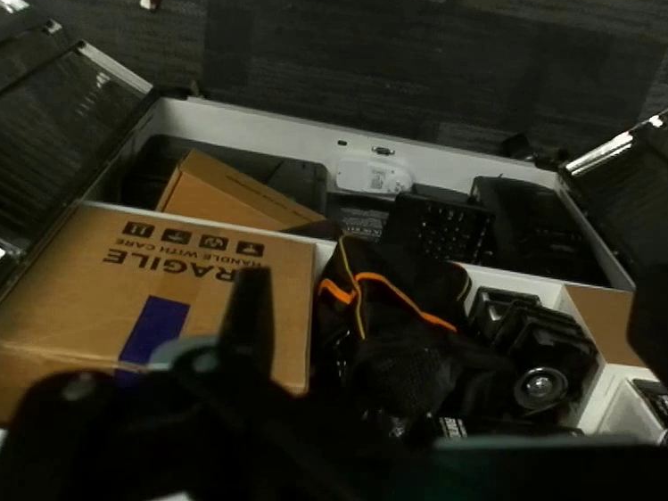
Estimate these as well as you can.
### I want to know how far the dark carpeted floor located at (x=335, y=34) is from the cardboard box located at (x=60, y=292). Use cm.
92.5 centimetres.

### I need to know which of the dark carpeted floor located at (x=335, y=34) and the cardboard box located at (x=60, y=292) is farther from the camera.
The dark carpeted floor.

### Compare the spot at pixel (x=466, y=11) with the spot at pixel (x=586, y=307): which one is closer to the camera?
The spot at pixel (x=586, y=307).

### How far would I have to move to get from the spot at pixel (x=504, y=205) to the spot at pixel (x=353, y=18) in a straight line in cm?
54.3 centimetres.

### Can you tell how far the spot at pixel (x=504, y=205) is from the camera in cm?
119.4 centimetres.

### What is the Euclidean distance between the spot at pixel (x=351, y=212) and the spot at pixel (x=617, y=267) in cm?
48.7 centimetres.

### Which one is less deep in the scene, the spot at pixel (x=617, y=267) or the spot at pixel (x=351, y=212)?
The spot at pixel (x=617, y=267).

